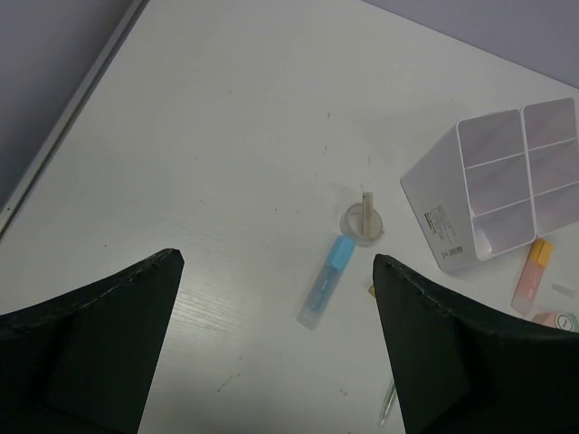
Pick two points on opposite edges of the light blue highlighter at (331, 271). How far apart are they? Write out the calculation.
Real span ~ 11.4 cm
Edges: (305, 325), (348, 238)
Span in the image = sqrt((348 - 305)**2 + (325 - 238)**2) = 97 px
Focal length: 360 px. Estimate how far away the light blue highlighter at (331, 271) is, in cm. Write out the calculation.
Distance from the camera = focal length * real span / span in the image = 360 * 11.4 / 97 = 42.3 cm
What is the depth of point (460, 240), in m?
0.41
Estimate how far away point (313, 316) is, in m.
0.40
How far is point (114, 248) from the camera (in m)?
0.38
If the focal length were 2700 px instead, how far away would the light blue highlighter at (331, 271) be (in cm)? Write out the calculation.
Distance from the camera = focal length * real span / span in the image = 2700 * 11.4 / 97 = 317.3 cm
